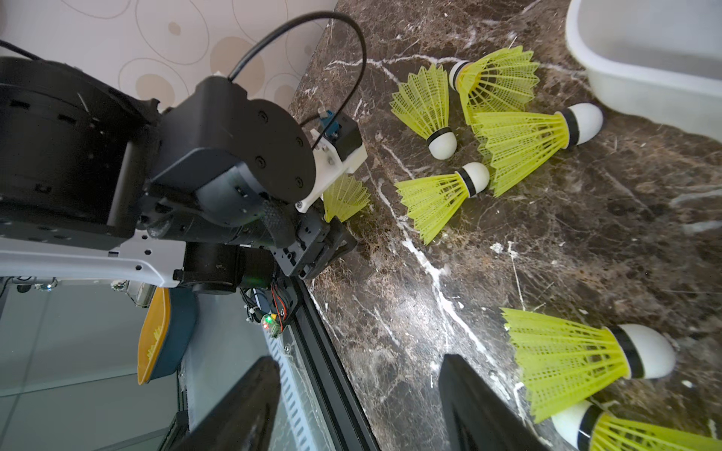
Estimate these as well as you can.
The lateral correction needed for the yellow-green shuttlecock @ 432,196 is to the right.
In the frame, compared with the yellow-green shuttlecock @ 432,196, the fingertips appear lower.
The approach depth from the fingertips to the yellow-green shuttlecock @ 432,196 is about 14.8 cm.
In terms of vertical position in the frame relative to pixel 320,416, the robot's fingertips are further up.
